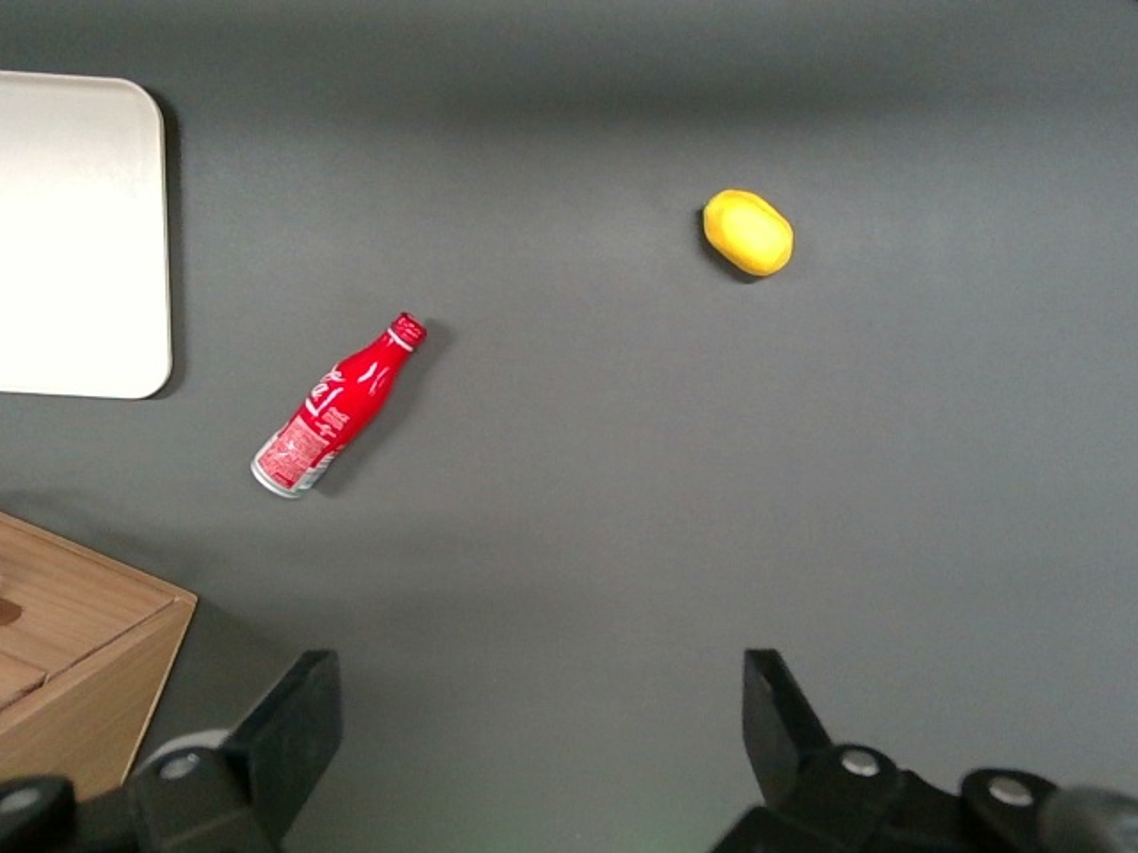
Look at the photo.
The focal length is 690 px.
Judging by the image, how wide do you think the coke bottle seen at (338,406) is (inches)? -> 2.0
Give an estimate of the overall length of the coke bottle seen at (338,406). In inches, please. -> 7.5
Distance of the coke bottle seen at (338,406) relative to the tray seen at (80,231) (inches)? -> 10.9
